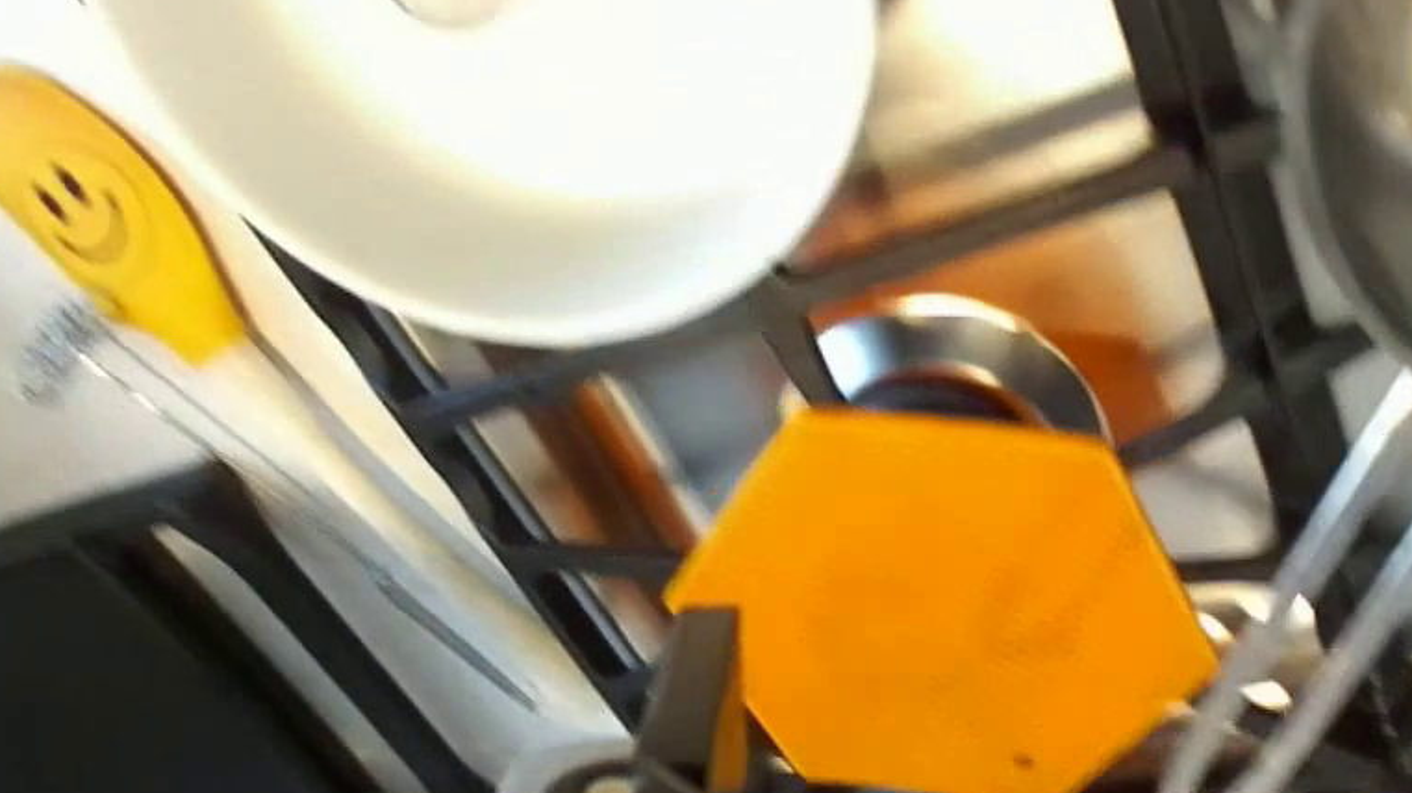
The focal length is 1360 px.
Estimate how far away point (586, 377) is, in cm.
43.5
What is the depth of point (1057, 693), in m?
0.485
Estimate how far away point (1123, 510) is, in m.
0.428
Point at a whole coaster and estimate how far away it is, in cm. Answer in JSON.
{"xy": [958, 612], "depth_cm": 46.5}
